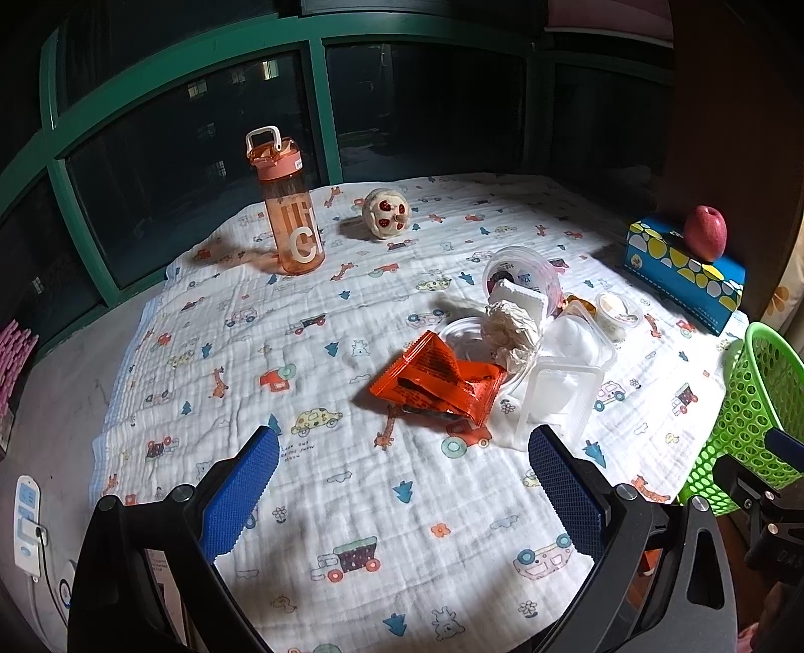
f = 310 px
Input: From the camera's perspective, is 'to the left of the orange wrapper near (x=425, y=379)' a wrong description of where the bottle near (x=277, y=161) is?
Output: no
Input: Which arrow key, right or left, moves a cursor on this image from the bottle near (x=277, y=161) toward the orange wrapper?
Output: right
